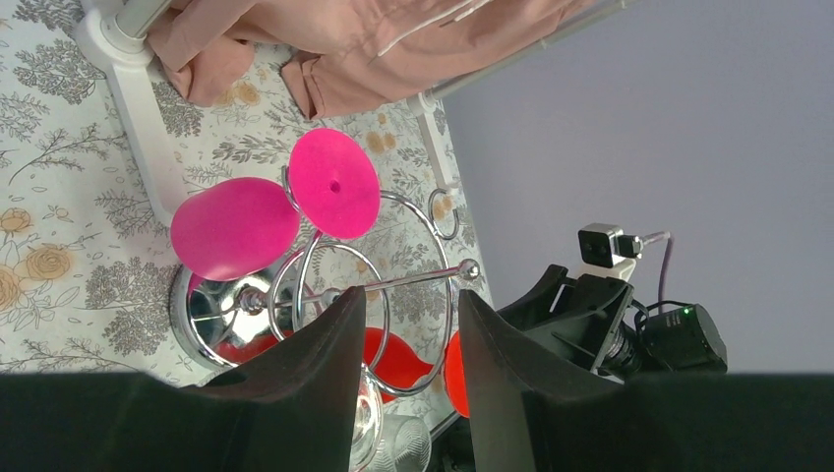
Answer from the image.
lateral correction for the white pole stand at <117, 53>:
left
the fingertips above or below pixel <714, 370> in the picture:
above
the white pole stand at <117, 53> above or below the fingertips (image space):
above
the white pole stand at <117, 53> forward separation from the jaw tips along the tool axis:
0.30 m
